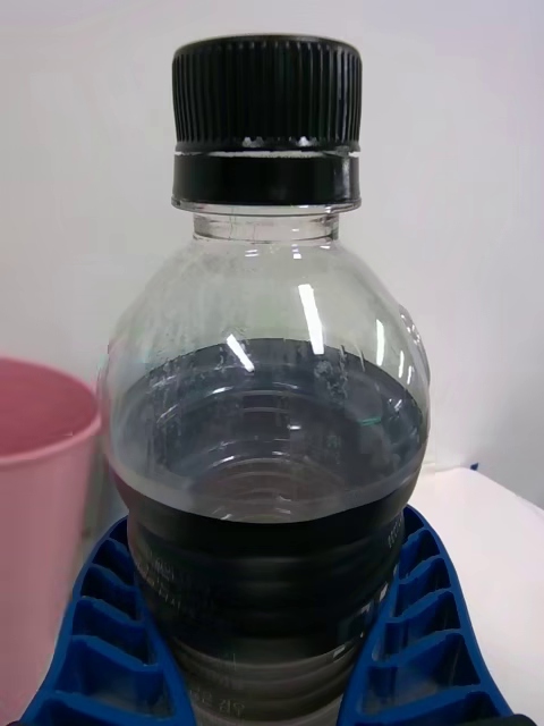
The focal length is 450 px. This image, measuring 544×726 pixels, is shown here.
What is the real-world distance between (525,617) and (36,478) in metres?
0.575

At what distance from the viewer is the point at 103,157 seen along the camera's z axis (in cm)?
36.9

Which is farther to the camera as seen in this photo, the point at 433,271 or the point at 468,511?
the point at 468,511

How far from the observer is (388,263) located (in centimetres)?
58.7

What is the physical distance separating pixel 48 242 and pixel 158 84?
0.162 meters

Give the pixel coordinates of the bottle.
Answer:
(268,419)

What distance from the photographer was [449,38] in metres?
0.506

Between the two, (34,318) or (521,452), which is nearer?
(34,318)

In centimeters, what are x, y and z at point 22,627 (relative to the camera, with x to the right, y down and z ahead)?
(-15.2, 16.0, 27.0)

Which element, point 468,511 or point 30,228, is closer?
point 30,228

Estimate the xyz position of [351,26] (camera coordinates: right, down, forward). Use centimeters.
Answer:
(8.2, -33.9, 44.1)

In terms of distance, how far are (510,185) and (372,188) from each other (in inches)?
11.15

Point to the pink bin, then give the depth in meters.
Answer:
(41, 500), 0.246 meters

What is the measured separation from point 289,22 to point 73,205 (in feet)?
0.862

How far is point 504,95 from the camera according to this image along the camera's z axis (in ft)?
1.919

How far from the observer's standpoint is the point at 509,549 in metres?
0.667

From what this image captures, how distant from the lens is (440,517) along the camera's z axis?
2.335 feet

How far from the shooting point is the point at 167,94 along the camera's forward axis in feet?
1.239

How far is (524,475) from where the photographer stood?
1118mm
